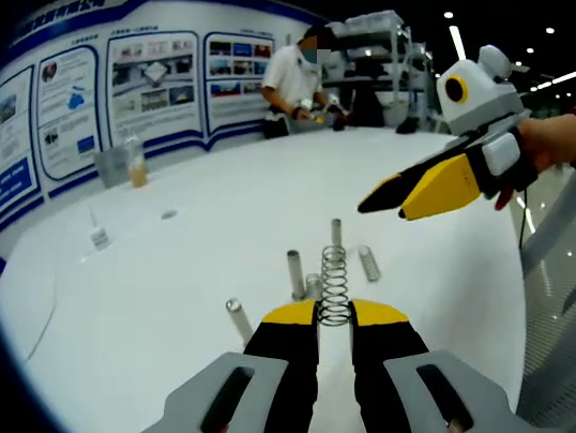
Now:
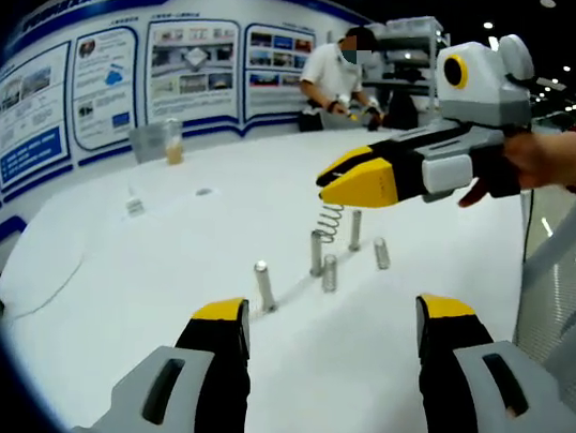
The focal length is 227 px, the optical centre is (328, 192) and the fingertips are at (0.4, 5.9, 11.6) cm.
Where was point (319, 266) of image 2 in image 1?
[301, 289]
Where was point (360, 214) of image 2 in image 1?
[339, 223]
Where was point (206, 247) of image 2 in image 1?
[175, 278]
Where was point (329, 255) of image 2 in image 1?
[310, 275]
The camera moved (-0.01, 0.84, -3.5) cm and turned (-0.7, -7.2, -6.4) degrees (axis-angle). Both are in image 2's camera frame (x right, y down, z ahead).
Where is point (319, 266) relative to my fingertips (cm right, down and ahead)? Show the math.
Match in image 1: (301, 289)
Lens distortion: too large to triangulate
Depth by eye: about 25.2 cm
Right of the camera: about -1.0 cm
Down from the camera: about 8.4 cm
From the fingertips = (right, down, depth) - fingertips = (-1.0, 8.4, 25.2) - (0.4, 5.9, 11.6) = (-1.4, 2.5, 13.6) cm
Is that point where the fingertips would close? no
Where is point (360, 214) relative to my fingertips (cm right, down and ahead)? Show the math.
Match in image 1: (339, 223)
Lens distortion: small
Without the rotation = (339, 223) rotated by (0.7, 7.2, 6.4) degrees = (364, 223)
Disparity in y = 223 - 214 = 9 px, too small to triangulate
Depth by eye: about 28.5 cm
Right of the camera = (x - centre x) * depth / focal length = (360 - 328) * 28.5 / 227 = 4.0 cm
Down from the camera = (y - centre y) * depth / focal length = (214 - 192) * 28.5 / 227 = 2.8 cm
From the fingertips = (right, down, depth) - fingertips = (4.0, 2.8, 28.5) - (0.4, 5.9, 11.6) = (3.6, -3.1, 16.9) cm
Is that point where the fingertips would close? no
